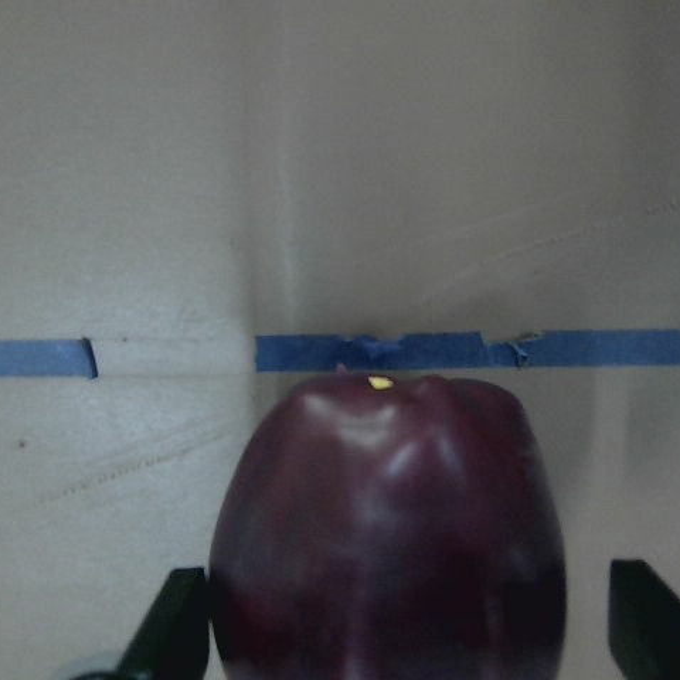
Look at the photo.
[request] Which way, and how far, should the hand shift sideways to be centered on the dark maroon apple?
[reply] Left 0.5 centimetres
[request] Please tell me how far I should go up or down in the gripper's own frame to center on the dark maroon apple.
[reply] Up 1.6 centimetres
